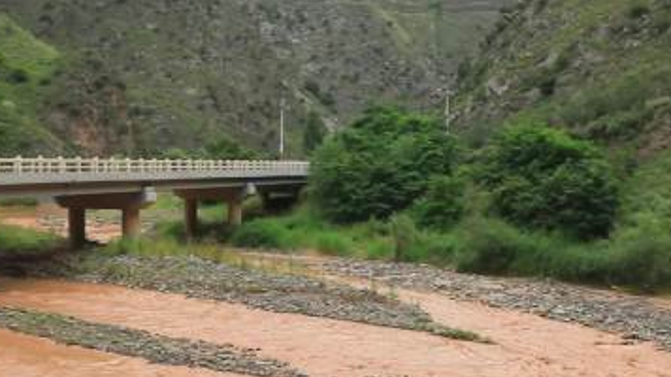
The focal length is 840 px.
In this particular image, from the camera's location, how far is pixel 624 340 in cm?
2436

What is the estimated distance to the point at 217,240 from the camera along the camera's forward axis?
5633cm

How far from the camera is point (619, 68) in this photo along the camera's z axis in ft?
208

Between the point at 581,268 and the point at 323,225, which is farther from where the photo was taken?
the point at 323,225

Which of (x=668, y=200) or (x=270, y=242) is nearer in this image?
(x=668, y=200)

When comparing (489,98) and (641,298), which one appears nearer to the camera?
(641,298)

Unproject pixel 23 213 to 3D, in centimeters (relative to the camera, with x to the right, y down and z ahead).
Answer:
(-2540, 207, 7166)

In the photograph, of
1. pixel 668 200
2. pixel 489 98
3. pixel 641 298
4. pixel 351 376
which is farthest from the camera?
pixel 489 98

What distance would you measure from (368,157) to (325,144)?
7662 millimetres

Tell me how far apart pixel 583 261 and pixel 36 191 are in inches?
942

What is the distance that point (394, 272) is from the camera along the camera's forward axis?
1592 inches

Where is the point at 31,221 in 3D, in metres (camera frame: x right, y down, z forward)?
(-22.69, 2.46, 65.55)

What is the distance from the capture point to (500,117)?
232 feet

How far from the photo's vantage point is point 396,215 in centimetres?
5154

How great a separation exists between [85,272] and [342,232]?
19916 mm

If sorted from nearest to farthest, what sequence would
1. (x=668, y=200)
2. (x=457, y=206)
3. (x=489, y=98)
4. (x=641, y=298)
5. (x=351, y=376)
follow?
(x=351, y=376) → (x=641, y=298) → (x=668, y=200) → (x=457, y=206) → (x=489, y=98)

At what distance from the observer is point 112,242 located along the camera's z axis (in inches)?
1755

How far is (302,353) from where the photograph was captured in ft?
73.2

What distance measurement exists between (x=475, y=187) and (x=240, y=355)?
96.8 ft

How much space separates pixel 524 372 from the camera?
20.5m

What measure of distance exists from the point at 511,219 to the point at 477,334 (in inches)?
757

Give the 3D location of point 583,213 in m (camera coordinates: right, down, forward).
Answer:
(12.19, 1.25, 40.60)

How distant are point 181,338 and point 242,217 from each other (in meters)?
40.9
